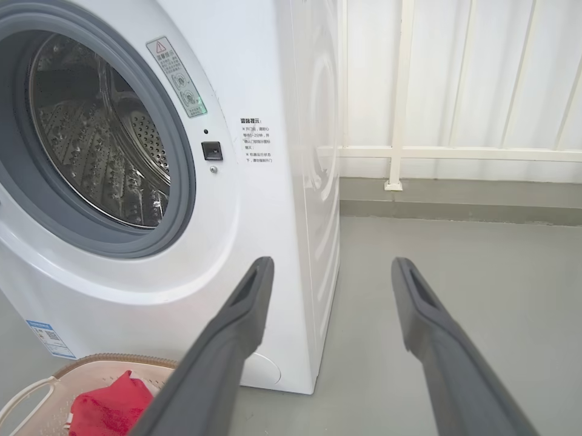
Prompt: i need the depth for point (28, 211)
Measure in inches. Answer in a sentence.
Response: It's about 19.4 inches away.

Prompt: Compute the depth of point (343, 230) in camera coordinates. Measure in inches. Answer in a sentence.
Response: I'd say 43.0 inches.

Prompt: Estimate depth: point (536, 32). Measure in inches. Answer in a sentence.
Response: Point (536, 32) sits about 37.1 inches away.

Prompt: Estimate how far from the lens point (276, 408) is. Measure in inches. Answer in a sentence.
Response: I'd estimate 20.8 inches.

